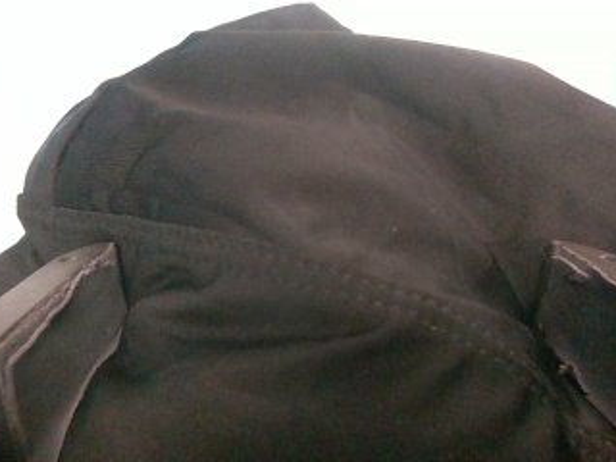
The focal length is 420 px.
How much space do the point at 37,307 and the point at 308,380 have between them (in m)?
0.051

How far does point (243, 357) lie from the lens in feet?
0.282

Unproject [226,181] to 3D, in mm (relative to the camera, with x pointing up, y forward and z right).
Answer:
(11, 95, -19)

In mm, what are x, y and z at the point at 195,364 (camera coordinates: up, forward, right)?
(-28, 86, -24)

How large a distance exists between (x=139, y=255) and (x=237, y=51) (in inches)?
2.50

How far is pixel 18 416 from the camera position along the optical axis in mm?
57

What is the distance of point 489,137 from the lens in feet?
0.332

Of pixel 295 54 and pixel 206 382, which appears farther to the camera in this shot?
pixel 295 54

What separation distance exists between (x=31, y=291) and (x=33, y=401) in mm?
18

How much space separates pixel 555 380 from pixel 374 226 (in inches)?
1.84

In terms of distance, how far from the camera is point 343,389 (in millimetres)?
85

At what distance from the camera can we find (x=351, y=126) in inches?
4.24

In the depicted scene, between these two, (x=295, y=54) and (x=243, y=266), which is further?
(x=295, y=54)

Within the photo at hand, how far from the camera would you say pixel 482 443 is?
0.082 meters

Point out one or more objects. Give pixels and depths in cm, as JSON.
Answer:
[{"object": "fabric", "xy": [341, 249], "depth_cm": 9.2}]

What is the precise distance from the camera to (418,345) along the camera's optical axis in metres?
0.086

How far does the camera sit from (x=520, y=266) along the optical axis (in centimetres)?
9.5
